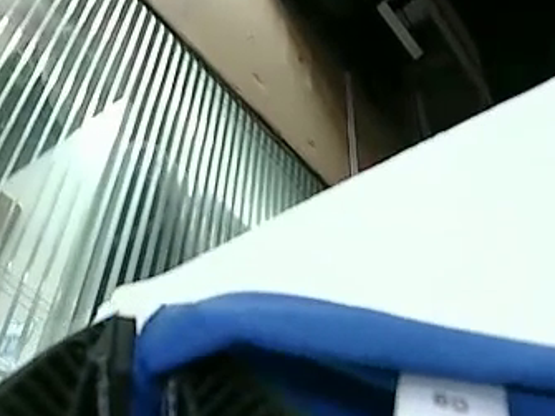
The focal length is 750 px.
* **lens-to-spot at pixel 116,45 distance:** 1.30 meters.
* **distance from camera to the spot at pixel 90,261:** 0.95 meters.
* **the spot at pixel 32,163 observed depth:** 0.97 meters.
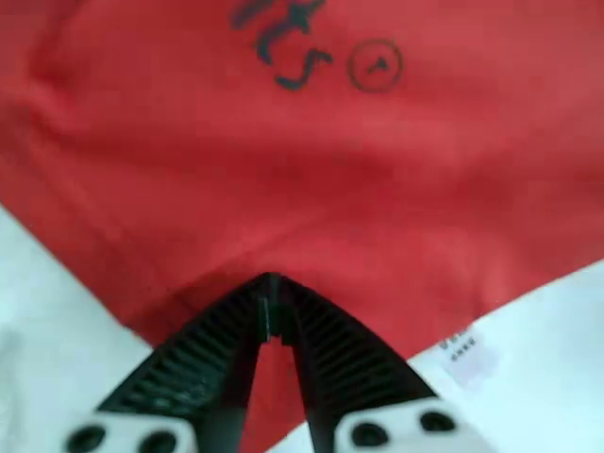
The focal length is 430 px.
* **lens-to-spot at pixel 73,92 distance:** 0.12 meters.
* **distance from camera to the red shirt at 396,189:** 0.13 meters.
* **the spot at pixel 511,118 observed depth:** 0.13 meters.
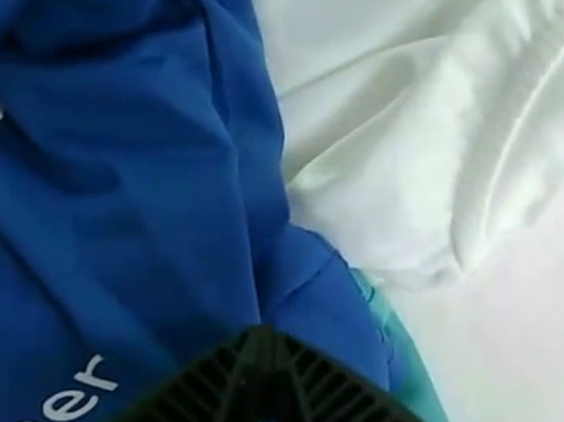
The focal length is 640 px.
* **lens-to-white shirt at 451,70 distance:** 0.15 meters.
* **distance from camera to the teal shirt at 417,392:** 0.20 meters.
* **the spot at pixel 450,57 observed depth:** 0.15 meters.
